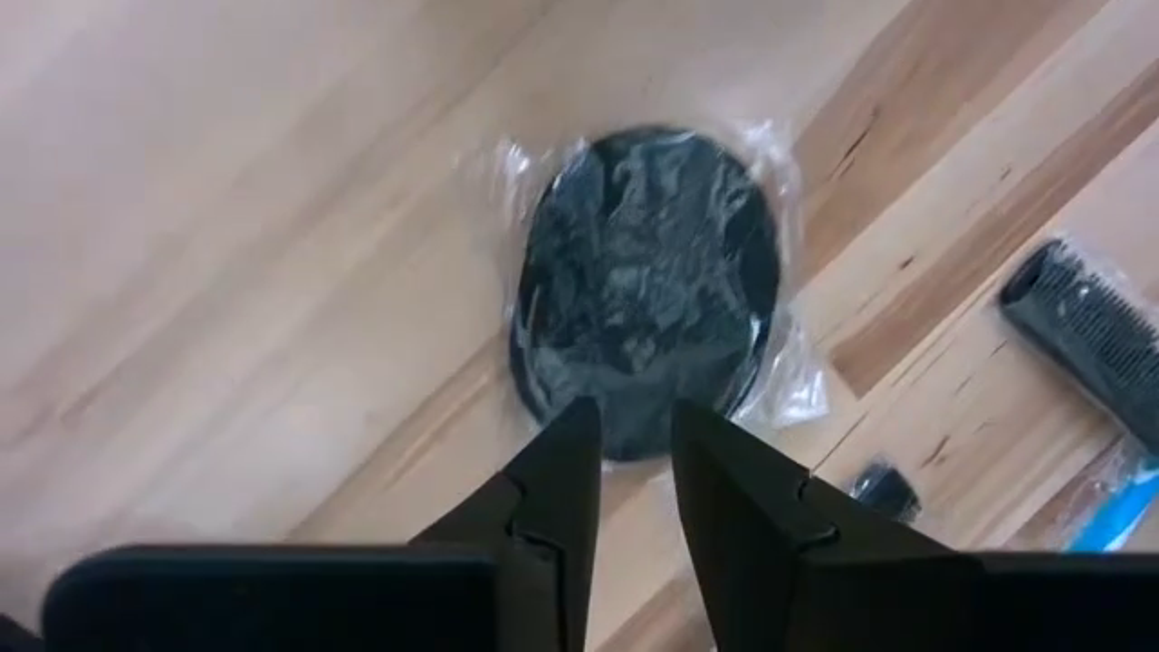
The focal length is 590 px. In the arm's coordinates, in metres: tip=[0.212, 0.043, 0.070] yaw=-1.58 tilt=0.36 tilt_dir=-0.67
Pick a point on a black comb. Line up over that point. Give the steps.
Black comb: at (1063, 306)
Spot straight below the gripper: (574, 385)
Gap right in the image ~ 0.166 m
Gap up in the image ~ 0.022 m
Image right, in the arm's axes = (cos(yaw), sin(yaw)) = (cos(-1.58), sin(-1.58)) = (-0.009, -1.000)
Image up, in the arm's axes = (-sin(yaw), cos(yaw)) = (1.000, -0.009)
Move = gap right * image right + gap up * image up = 0.166 * (-0.009, -1.000) + 0.022 * (1.000, -0.009) = (0.021, -0.166) m
New position = tip + move = (0.212, 0.043) + (0.021, -0.166) = (0.233, -0.123) m
Length of the move = sqrt(0.021**2 + (-0.166)**2) = 0.167 m
Lined up to begin with (within 0.02 m)? 0.167 >= 0.02, so no
